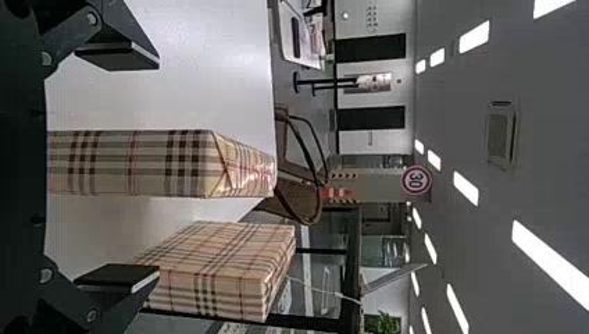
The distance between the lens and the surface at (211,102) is 363 mm.
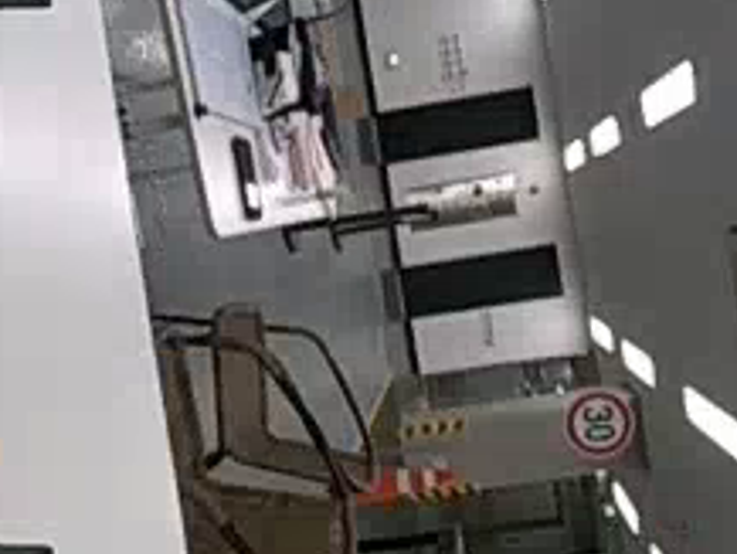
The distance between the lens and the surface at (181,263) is 3138 mm.
